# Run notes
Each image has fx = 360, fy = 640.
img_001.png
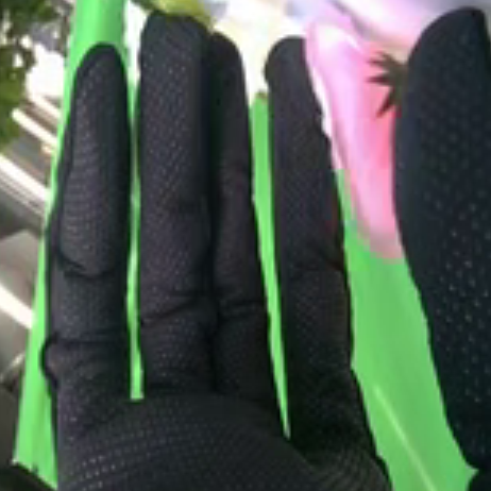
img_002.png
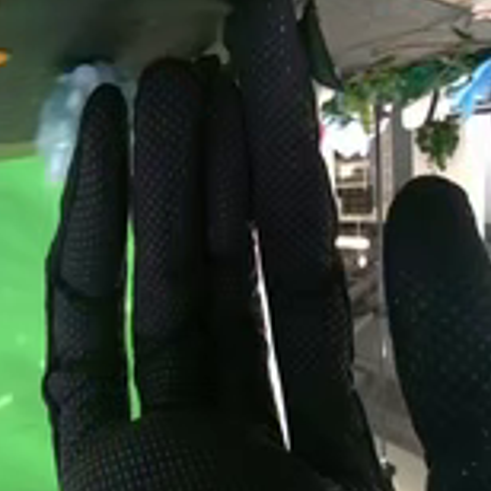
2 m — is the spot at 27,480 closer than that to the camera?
yes
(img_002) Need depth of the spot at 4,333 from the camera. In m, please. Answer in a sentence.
The picture puts the spot at 4,333 at a depth of 1.10 m.
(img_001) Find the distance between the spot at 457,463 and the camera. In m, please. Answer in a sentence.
Relative to the camera, the spot at 457,463 sits at a depth of 1.31 m.
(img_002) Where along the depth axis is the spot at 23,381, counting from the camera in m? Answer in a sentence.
The depth at the spot at 23,381 is 1.15 m.
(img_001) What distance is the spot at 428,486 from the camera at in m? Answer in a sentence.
The distance from the camera to the spot at 428,486 is 1.31 m.
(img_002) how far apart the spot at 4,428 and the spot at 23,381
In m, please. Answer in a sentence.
The vector from the spot at 4,428 to the spot at 23,381 has a length of 0.10 m.
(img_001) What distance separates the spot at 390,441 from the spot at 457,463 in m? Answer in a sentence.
The spot at 390,441 and the spot at 457,463 sit about 0.23 m from each other.
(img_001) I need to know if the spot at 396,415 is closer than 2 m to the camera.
yes
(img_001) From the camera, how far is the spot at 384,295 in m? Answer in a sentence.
The spot at 384,295 has a depth from the camera of 1.26 m.
